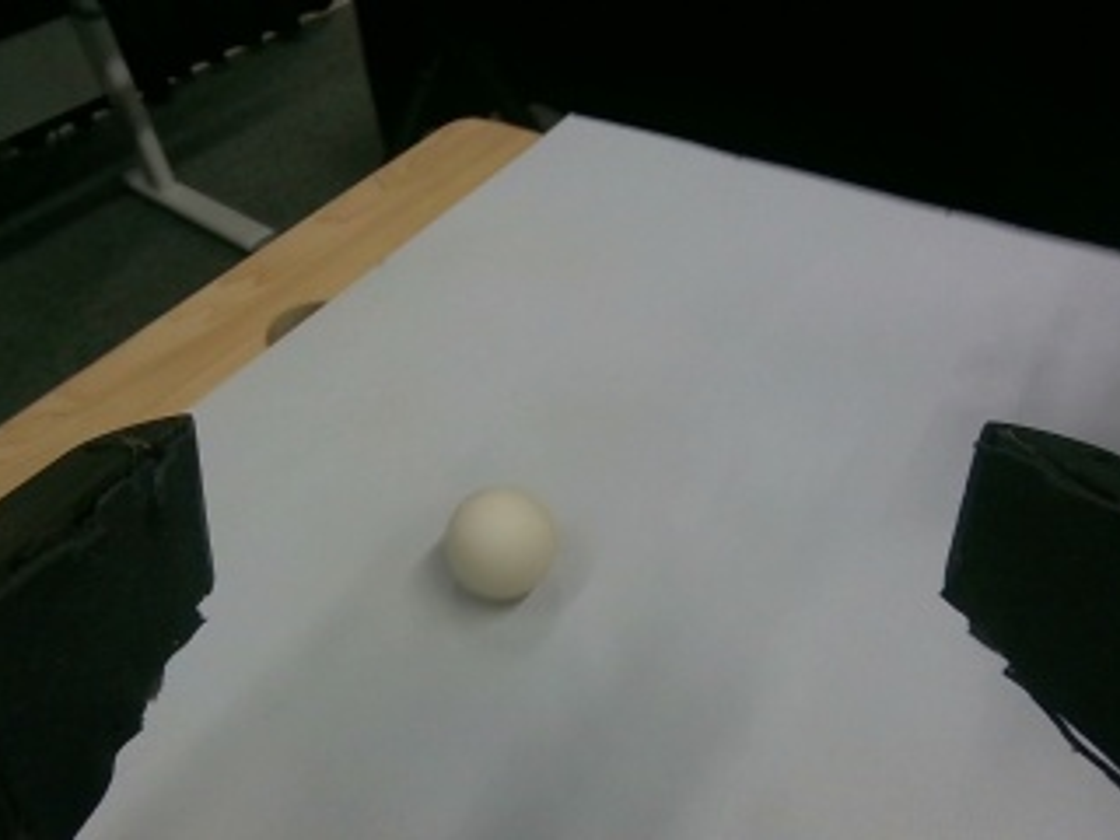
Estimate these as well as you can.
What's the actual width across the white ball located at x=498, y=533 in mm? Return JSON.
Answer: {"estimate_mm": 38}
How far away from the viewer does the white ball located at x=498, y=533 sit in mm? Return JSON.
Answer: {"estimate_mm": 258}
